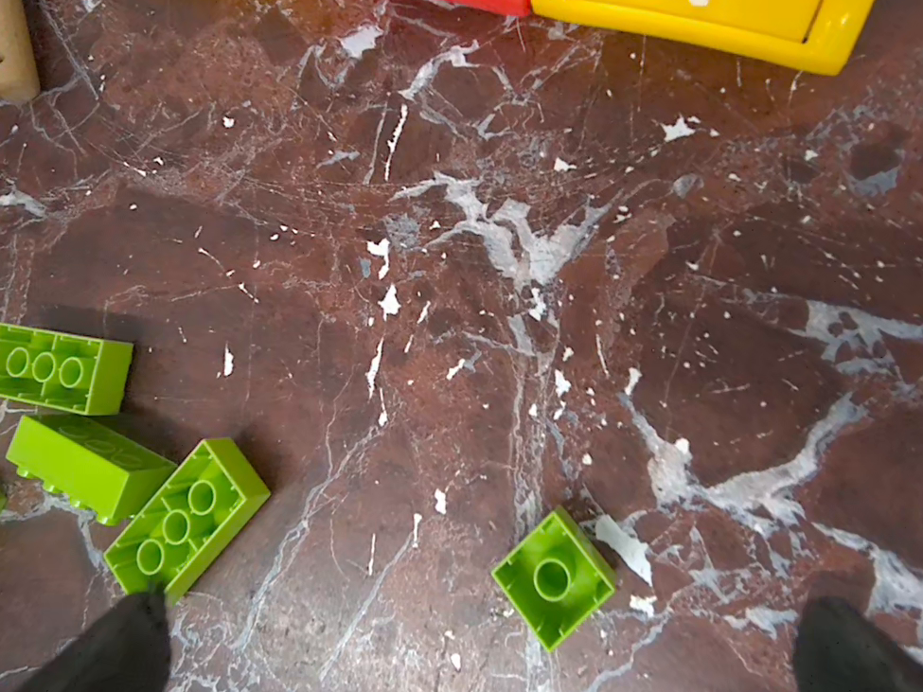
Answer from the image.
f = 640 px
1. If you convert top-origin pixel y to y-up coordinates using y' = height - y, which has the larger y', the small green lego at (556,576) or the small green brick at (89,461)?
the small green brick
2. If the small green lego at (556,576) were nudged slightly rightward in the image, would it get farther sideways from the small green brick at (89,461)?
yes
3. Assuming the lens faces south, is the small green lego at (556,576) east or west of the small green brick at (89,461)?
west
